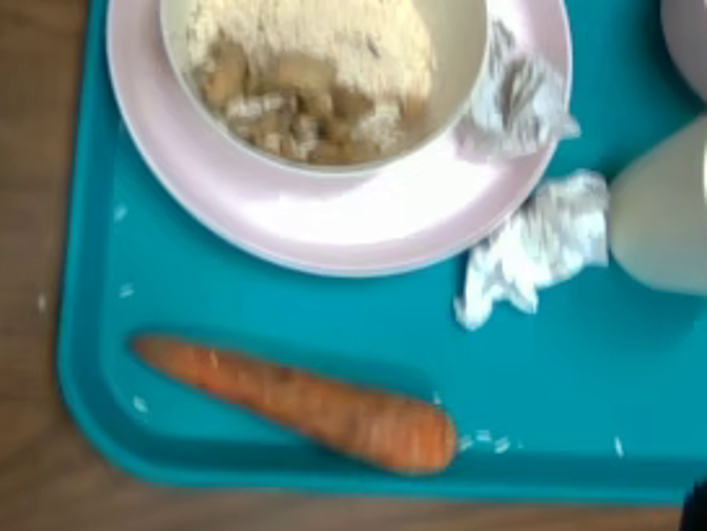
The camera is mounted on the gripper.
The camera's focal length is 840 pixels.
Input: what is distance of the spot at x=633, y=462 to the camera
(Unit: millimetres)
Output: Around 358 mm.
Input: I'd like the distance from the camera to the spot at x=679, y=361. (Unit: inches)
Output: Around 14.5 in.
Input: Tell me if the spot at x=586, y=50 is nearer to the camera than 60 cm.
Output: Yes.
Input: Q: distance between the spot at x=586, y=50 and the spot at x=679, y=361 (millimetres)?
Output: Around 138 mm.
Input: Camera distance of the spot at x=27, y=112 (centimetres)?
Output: Around 31.3 cm.
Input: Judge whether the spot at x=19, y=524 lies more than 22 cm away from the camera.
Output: Yes.
